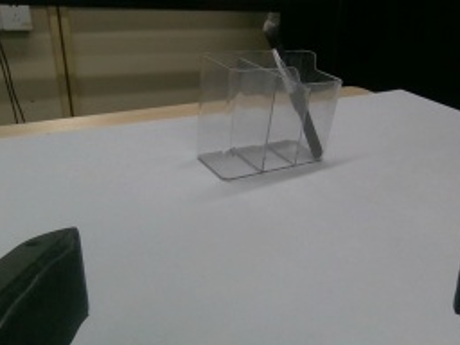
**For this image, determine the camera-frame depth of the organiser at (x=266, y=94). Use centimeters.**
I'd estimate 33.1 cm.

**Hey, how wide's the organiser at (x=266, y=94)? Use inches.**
5.2 in, roughly.

